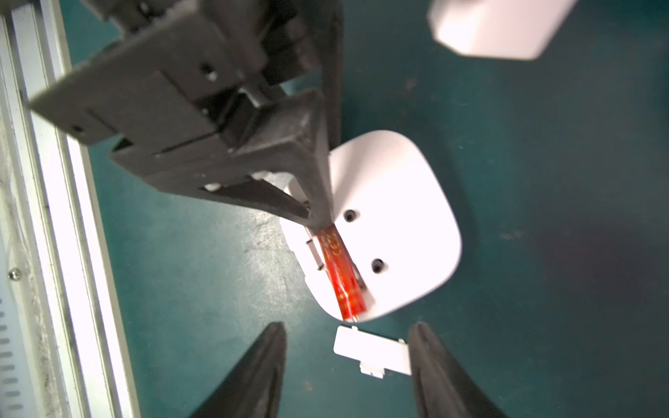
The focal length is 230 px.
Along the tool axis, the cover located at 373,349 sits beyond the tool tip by 49 millimeters.
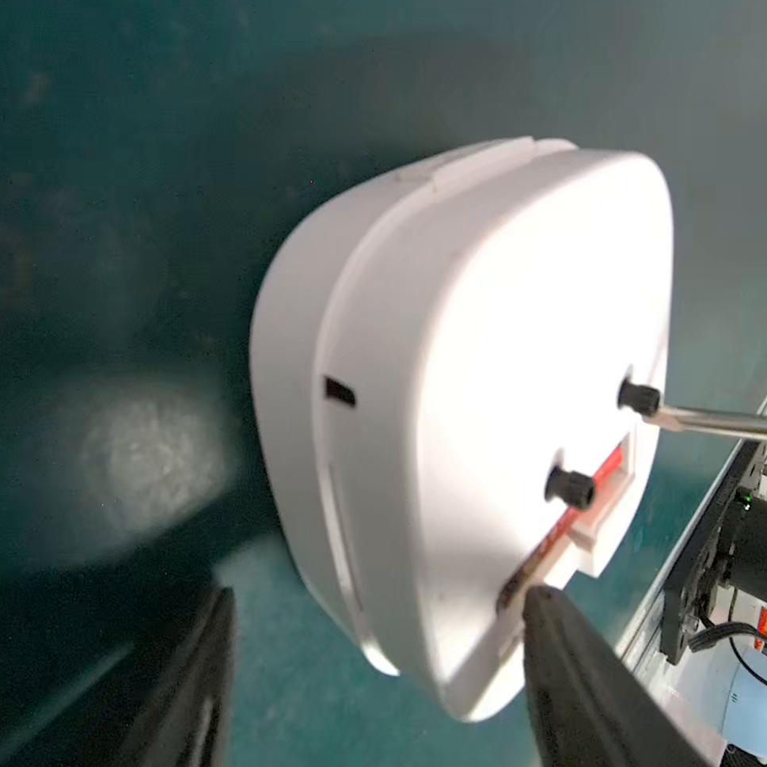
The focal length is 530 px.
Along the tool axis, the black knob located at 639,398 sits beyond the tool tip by 27 millimeters.
